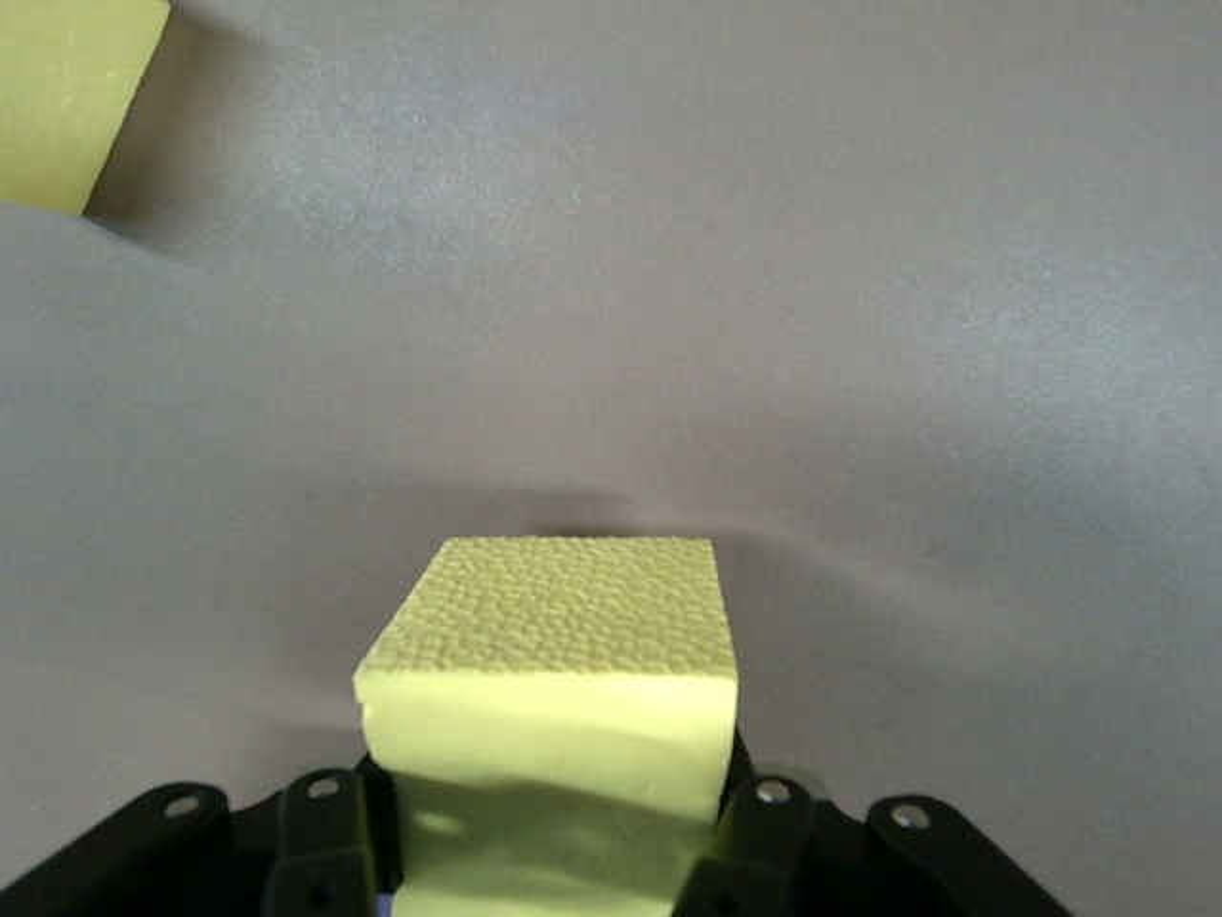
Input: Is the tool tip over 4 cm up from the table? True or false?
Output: true
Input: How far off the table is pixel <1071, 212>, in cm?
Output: around 0.0 cm
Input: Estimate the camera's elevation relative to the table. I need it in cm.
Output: around 20.1 cm
